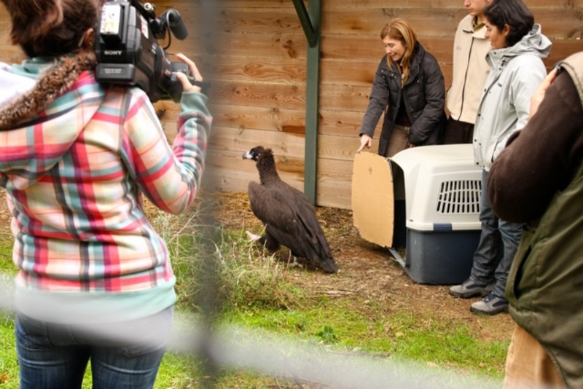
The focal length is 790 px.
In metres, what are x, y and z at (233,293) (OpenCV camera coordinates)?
(-0.31, 0.54, 4.26)

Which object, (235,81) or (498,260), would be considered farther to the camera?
(235,81)

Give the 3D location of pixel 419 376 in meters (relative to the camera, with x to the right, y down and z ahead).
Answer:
(0.55, 0.78, 3.37)

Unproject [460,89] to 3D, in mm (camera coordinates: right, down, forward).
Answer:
(1094, -678, 5098)

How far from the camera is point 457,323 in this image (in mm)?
4309

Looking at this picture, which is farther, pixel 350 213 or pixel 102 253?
pixel 350 213

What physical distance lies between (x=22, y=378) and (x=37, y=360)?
0.08m

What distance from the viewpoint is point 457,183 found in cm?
470

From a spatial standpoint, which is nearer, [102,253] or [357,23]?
[102,253]

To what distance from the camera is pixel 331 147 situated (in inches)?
254

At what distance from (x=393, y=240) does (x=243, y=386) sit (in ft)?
8.32

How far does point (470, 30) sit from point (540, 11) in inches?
25.0

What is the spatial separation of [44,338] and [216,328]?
388mm

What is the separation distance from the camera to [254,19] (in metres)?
6.60

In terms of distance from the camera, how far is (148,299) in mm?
1742

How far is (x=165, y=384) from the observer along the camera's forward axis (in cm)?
331

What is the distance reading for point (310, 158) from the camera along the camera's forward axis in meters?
6.52

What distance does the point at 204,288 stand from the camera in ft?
5.45

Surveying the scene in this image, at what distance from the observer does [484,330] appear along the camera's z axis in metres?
4.22

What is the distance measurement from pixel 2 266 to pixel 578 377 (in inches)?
159

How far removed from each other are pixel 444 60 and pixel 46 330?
4.48 m

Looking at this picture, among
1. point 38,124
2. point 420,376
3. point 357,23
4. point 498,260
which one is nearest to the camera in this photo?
point 38,124

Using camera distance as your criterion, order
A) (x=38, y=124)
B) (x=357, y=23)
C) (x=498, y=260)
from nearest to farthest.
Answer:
(x=38, y=124) → (x=498, y=260) → (x=357, y=23)
